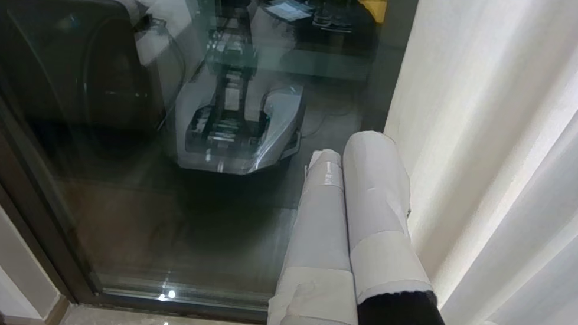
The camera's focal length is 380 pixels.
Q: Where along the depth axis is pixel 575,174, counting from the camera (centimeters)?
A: Roughly 60.6 centimeters.
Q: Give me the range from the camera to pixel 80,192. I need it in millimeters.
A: Estimated at 908 millimeters.
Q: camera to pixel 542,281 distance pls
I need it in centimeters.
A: Roughly 96.5 centimeters.
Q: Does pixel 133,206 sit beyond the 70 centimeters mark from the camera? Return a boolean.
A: True
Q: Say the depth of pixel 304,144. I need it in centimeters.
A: Depth: 74.7 centimeters.
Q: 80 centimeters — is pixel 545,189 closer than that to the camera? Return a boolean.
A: True
